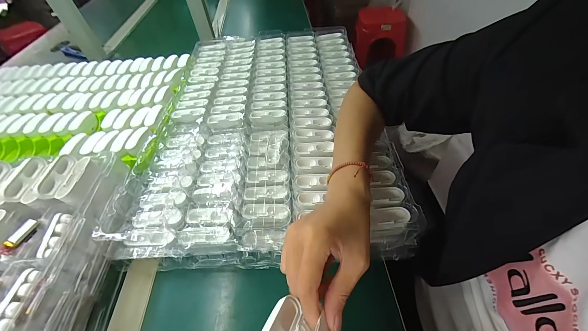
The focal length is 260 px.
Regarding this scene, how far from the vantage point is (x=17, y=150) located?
0.520m

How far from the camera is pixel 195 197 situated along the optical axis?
372 millimetres

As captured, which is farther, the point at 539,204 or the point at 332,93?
the point at 332,93

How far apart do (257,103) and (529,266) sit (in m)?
0.435

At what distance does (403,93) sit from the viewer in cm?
30.1

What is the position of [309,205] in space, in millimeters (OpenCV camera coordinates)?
(20, 51, 334)

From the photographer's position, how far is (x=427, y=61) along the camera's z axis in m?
0.288

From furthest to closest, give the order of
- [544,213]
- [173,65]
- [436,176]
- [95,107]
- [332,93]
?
[436,176]
[173,65]
[95,107]
[332,93]
[544,213]

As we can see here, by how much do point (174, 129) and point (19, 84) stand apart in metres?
0.493

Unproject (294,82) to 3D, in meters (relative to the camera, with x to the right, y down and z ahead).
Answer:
(0.000, -0.172, 0.538)

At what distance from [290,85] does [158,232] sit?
0.354 meters

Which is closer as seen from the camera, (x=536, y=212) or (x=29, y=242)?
(x=536, y=212)

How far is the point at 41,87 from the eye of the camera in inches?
24.69

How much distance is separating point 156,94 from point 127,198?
0.312 metres

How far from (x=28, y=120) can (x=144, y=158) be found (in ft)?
1.185

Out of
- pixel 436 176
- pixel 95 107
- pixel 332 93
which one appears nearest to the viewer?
pixel 332 93

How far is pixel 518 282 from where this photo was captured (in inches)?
9.21

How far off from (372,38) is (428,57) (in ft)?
4.600

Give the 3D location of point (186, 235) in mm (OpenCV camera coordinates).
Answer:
(-136, 89, 329)

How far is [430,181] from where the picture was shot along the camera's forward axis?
3.755 feet

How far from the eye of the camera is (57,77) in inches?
25.46

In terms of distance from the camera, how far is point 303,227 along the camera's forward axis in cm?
22.4
